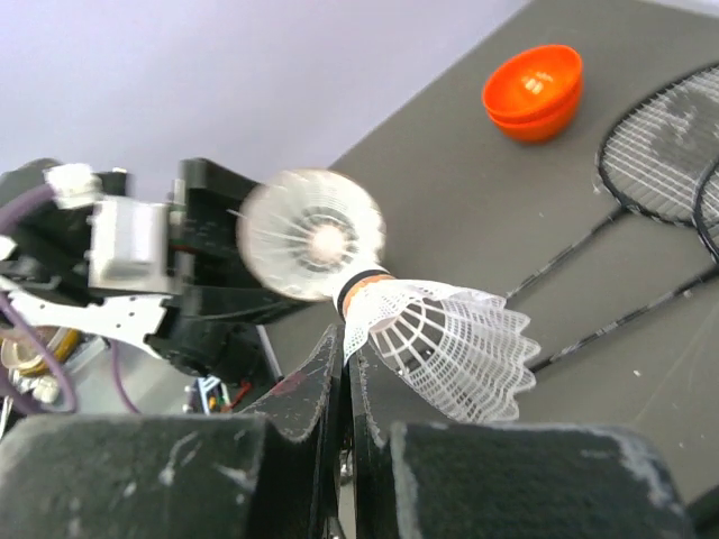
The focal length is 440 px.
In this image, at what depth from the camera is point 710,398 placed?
353mm

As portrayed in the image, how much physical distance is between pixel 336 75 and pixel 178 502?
2.580 ft

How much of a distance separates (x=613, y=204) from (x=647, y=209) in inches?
1.36

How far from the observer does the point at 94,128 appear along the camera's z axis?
635 mm

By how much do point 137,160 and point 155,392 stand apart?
0.366 metres

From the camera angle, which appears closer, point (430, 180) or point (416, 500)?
point (416, 500)

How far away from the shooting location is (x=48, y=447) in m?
0.032

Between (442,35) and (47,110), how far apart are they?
62.8 cm

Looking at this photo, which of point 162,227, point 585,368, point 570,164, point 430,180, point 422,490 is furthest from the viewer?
point 430,180

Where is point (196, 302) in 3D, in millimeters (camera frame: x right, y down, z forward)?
(-103, 19, 278)

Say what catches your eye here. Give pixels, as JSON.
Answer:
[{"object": "shuttlecock", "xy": [449, 337]}]

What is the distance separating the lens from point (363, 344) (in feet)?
0.397

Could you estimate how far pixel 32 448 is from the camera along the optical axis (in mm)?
33

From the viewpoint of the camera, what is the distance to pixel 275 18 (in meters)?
0.643

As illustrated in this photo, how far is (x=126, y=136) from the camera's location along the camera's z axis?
0.658m

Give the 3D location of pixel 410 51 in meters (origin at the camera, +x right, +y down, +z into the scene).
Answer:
(0.089, -0.386, 0.760)

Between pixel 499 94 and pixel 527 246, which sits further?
pixel 499 94

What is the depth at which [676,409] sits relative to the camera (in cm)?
36.0
